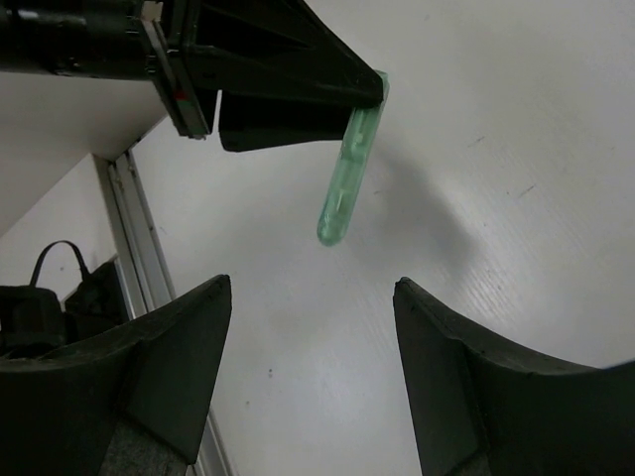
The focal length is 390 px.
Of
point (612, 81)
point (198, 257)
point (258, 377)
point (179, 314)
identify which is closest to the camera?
point (179, 314)

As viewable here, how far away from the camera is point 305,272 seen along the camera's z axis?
0.402 meters

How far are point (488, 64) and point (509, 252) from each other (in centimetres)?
18.1

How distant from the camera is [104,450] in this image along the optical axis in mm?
69

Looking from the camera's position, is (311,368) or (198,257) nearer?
(311,368)

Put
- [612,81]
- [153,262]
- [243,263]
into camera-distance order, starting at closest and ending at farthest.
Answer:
[612,81]
[243,263]
[153,262]

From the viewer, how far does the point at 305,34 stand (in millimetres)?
164

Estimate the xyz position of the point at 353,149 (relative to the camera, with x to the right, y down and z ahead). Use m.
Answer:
(0.012, -0.037, 0.166)

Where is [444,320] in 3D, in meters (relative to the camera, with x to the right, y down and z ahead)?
(0.030, 0.022, 0.098)

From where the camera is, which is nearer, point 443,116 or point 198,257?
point 443,116

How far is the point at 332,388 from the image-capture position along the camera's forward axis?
0.363m

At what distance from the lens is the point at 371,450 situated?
0.336 m

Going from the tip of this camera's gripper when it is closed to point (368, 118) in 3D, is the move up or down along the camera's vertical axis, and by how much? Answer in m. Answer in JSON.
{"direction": "up", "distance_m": 0.070}

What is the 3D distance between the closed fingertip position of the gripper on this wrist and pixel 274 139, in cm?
8.7

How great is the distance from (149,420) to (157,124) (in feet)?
1.886

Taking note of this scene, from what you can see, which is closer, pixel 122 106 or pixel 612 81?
pixel 612 81

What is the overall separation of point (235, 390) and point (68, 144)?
0.453 m

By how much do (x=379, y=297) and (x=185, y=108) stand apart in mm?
247

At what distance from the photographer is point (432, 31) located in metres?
0.400

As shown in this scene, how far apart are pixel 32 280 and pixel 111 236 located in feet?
0.351

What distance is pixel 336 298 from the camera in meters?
0.381

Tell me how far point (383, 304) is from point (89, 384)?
0.314 meters

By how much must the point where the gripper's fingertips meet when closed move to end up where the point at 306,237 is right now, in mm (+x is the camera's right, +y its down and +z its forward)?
(-15, -17, 262)

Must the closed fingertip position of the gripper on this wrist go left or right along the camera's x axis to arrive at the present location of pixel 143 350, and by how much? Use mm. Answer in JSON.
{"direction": "left", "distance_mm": 32}

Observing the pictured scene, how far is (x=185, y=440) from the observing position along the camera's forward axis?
10.3 cm

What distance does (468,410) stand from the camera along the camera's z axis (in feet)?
0.230

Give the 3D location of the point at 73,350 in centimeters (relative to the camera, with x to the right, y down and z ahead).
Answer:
(-5.2, 2.4, 7.9)
